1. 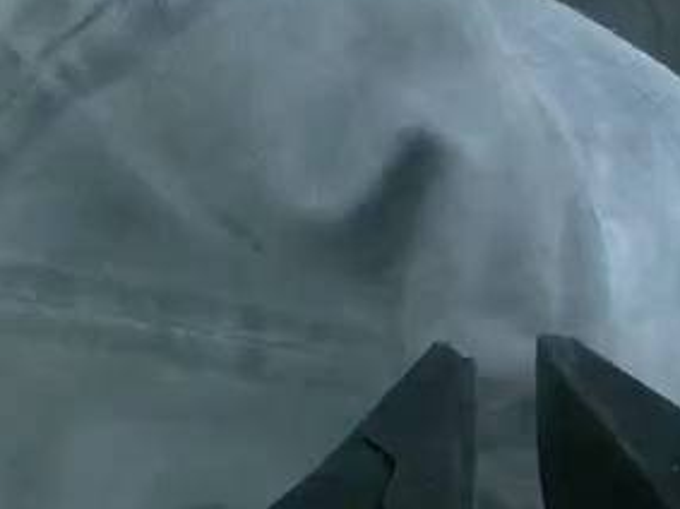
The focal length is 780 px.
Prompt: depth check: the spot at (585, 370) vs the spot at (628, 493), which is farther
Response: spot at (585, 370)

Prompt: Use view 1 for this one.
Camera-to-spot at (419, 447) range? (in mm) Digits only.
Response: 72

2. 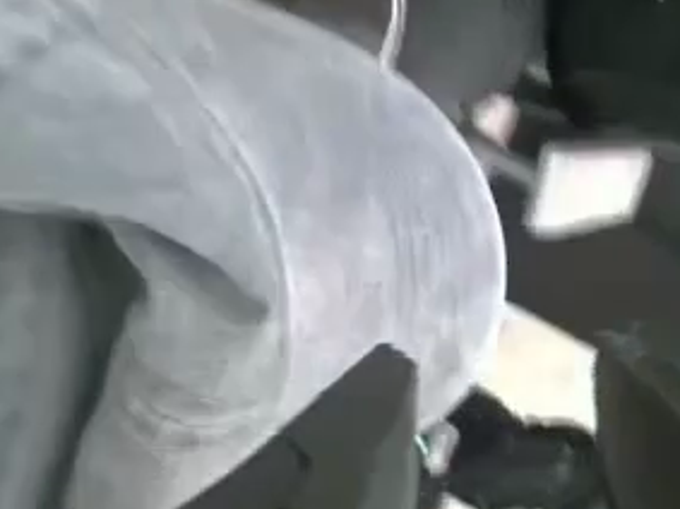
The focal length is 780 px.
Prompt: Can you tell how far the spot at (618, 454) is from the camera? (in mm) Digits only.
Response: 92

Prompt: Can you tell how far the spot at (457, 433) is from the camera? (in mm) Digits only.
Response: 496

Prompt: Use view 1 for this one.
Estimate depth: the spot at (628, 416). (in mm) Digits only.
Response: 76

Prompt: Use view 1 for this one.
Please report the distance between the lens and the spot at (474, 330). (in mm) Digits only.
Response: 122

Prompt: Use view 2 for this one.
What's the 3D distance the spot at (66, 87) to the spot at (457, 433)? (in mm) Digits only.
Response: 407

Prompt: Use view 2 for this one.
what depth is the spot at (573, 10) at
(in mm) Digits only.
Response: 651

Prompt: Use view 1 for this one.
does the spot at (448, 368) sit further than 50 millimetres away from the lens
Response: yes

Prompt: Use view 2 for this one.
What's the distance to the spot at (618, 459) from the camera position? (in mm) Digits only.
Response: 92

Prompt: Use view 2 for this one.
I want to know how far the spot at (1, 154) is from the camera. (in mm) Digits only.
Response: 136

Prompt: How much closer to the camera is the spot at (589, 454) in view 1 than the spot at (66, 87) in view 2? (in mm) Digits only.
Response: 53

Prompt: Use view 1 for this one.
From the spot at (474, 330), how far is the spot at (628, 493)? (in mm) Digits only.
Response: 54

